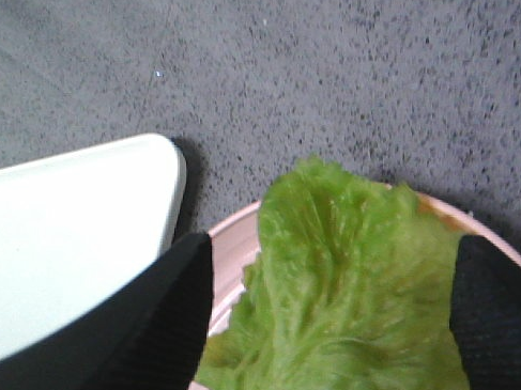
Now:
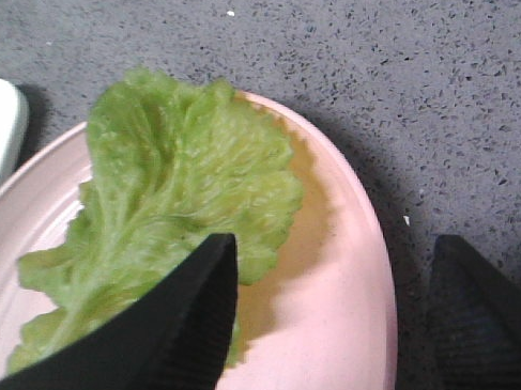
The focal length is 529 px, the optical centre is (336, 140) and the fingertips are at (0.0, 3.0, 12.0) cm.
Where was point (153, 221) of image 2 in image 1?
[331, 345]
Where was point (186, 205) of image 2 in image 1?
[364, 328]
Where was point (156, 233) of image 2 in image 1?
[338, 367]
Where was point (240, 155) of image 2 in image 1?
[426, 277]
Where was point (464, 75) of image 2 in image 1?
out of view
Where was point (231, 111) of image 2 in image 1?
[417, 226]
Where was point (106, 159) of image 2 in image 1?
[279, 260]
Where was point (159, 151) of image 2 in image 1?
[331, 252]
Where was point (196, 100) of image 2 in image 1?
[370, 197]
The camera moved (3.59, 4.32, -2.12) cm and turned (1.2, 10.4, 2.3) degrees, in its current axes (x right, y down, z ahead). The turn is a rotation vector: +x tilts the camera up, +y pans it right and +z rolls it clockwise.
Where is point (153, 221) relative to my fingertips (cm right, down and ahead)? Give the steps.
Match in image 1: (331, 345)
Lens distortion: small
Corrected for the turn = (331, 345) rotated by (-1.2, -10.4, -2.3) degrees = (242, 364)
Parallax in y = 364 - 221 = 143 px
Pixels from centre = 364 - 140 = 224 px
Depth = (focal length * move down - pixels from centre * move ahead) / parallax = (529 * 4.32 - 224 * (-2.12)) / 143 = (2285.28 - (-474.88)) / 143 = 2760.16 / 143 = 19.3 cm
Right of the camera = (x - centre x) * depth / focal length = (153 - 336) * 19.3 / 529 = -6.7 cm
Down from the camera = (y - centre y) * depth / focal length = (221 - 140) * 19.3 / 529 = 3.0 cm
From the fingertips = (right, down, depth) - fingertips = (-6.7, 3.0, 19.3) - (0.0, 3.0, 12.0) = (-6.7, 0.0, 7.3) cm
Would closing now pinch that exact spot? no
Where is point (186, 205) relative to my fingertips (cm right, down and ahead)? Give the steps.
Match in image 1: (364, 328)
Lens distortion: small
Corrected for the turn = (364, 328) rotated by (-1.2, -10.4, -2.3) degrees = (275, 342)
Parallax in y = 342 - 205 = 137 px
Pixels from centre = 342 - 140 = 202 px
Depth = (focal length * move down - pixels from centre * move ahead) / parallax = (529 * 4.32 - 202 * (-2.12)) / 137 = (2285.28 - (-428.24)) / 137 = 2713.52 / 137 = 19.8 cm
Right of the camera = (x - centre x) * depth / focal length = (186 - 336) * 19.8 / 529 = -5.6 cm
Down from the camera = (y - centre y) * depth / focal length = (205 - 140) * 19.8 / 529 = 2.4 cm
From the fingertips = (right, down, depth) - fingertips = (-5.6, 2.4, 19.8) - (0.0, 3.0, 12.0) = (-5.6, -0.6, 7.8) cm
Would closing now pinch that exact spot? no
